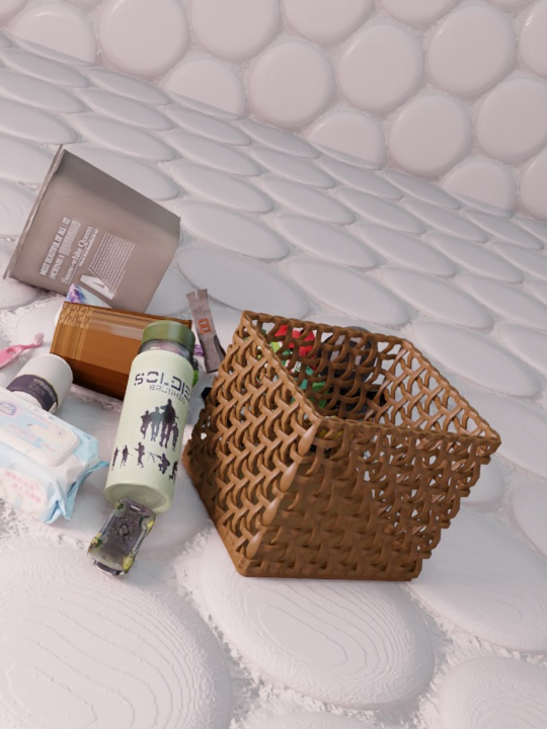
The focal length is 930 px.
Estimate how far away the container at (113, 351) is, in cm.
121.9
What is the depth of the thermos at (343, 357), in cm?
143.9
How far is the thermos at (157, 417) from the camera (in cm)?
107.2
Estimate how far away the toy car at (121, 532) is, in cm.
96.5
